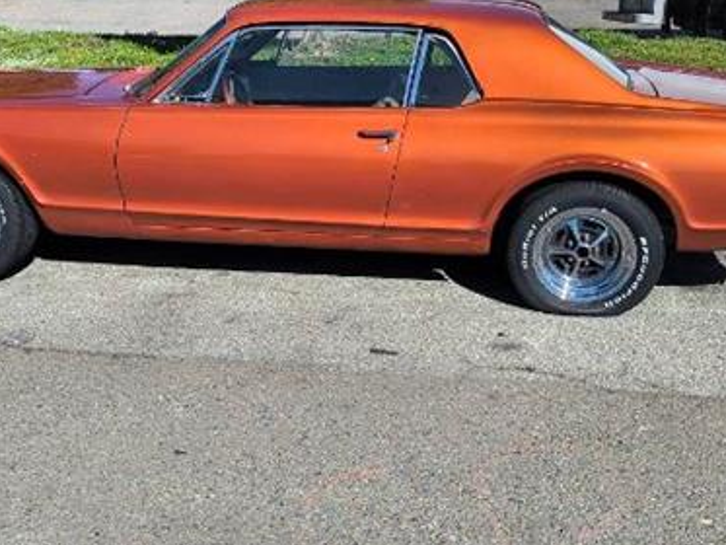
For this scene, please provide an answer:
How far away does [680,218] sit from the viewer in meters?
4.48

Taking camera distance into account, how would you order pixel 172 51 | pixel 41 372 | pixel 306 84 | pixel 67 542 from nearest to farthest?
pixel 67 542 < pixel 41 372 < pixel 306 84 < pixel 172 51

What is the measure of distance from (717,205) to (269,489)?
236cm

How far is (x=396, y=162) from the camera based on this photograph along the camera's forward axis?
4.51 metres

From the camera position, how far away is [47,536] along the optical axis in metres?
3.01

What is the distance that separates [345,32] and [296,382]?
1.70 m

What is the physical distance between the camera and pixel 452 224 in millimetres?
4623

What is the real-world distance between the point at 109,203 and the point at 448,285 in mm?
1699

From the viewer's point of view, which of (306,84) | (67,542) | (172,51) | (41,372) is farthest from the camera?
(172,51)

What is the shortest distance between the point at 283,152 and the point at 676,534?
2328 mm

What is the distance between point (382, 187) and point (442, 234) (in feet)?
1.16

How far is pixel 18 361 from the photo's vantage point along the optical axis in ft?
13.7

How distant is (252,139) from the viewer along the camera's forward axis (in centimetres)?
457

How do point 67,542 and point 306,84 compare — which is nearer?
point 67,542

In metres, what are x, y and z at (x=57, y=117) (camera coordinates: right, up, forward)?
(-1.44, 0.73, 4.71)

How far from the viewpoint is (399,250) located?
188 inches

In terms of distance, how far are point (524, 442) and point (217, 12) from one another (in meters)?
18.7

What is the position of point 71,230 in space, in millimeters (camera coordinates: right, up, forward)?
(-1428, 204, 4916)

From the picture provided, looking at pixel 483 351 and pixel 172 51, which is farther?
pixel 172 51

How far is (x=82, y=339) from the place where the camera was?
173 inches

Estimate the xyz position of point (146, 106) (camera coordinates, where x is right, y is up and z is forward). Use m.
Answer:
(-1.01, 0.78, 4.68)

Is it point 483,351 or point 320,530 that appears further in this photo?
point 483,351

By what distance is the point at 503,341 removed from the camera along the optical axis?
14.6ft
